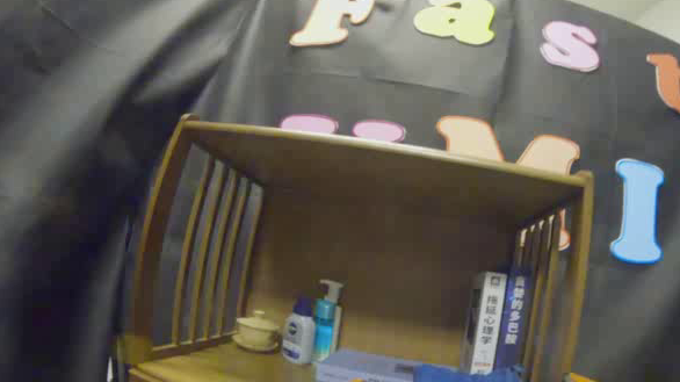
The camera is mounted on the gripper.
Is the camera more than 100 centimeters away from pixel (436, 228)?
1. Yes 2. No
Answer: 2. No
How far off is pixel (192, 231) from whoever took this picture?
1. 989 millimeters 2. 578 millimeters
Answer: 2. 578 millimeters
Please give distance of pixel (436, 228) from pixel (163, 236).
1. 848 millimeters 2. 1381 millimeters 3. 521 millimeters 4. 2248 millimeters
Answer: 3. 521 millimeters
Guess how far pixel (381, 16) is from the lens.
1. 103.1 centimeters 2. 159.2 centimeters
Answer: 1. 103.1 centimeters
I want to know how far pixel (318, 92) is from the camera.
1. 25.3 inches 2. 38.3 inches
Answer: 2. 38.3 inches
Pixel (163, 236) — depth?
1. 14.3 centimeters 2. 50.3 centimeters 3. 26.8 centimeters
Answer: 2. 50.3 centimeters
